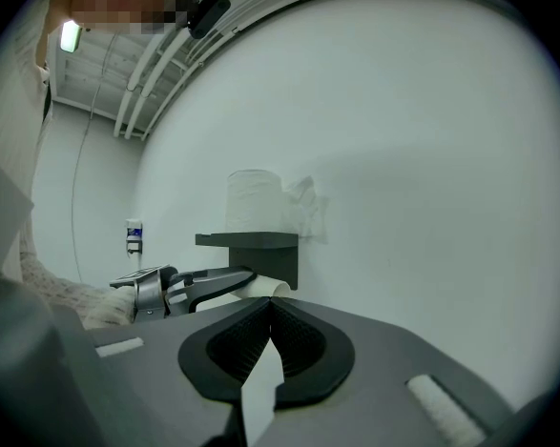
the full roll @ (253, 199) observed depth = 19.3 cm
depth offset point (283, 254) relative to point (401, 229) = 8.1 cm
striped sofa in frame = no
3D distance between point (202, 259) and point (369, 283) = 39.6 cm
